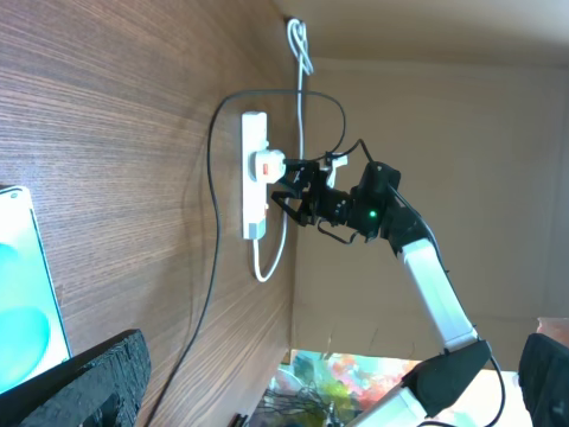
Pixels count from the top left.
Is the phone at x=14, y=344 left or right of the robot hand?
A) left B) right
A)

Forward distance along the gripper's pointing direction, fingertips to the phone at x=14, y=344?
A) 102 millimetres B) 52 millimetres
A)

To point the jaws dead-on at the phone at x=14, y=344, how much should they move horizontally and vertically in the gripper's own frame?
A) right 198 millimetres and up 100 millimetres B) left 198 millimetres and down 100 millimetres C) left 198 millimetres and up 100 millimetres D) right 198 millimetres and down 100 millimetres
B)

